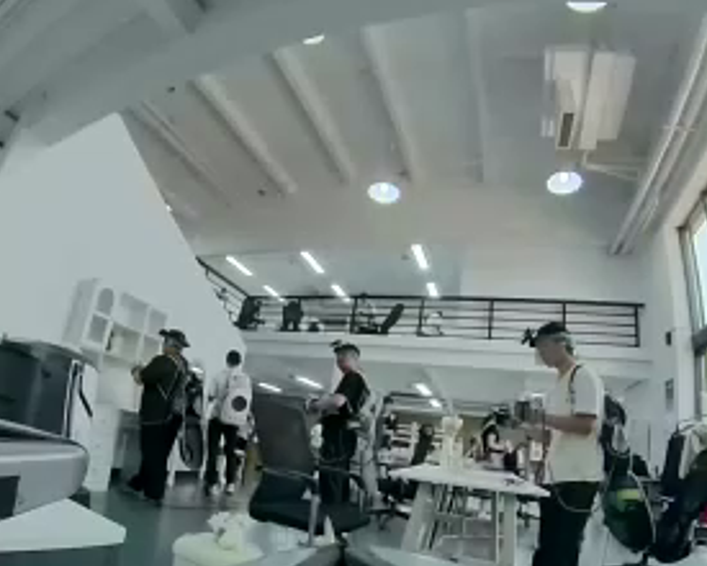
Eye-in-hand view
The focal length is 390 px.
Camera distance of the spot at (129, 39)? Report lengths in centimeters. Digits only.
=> 173.4
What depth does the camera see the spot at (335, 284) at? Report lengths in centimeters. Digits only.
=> 797.2
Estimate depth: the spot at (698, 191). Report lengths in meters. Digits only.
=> 4.016
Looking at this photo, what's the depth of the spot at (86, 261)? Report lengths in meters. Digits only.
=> 3.097
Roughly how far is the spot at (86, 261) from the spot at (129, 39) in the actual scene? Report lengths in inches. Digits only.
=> 83.0
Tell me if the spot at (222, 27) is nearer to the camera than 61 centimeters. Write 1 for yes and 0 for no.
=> 0
